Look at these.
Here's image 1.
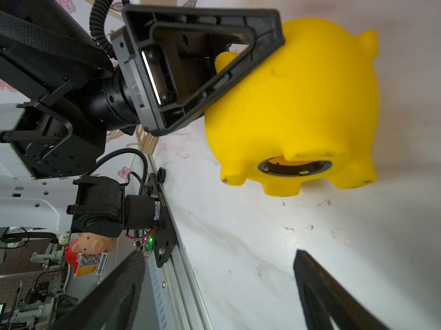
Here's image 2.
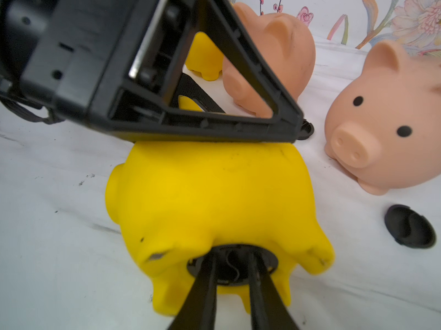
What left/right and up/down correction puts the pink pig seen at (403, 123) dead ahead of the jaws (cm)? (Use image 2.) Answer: 11.8 cm to the right, 5.1 cm up
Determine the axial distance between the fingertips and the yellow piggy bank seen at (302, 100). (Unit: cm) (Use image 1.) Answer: 2.4 cm
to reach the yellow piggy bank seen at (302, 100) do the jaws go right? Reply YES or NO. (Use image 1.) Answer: YES
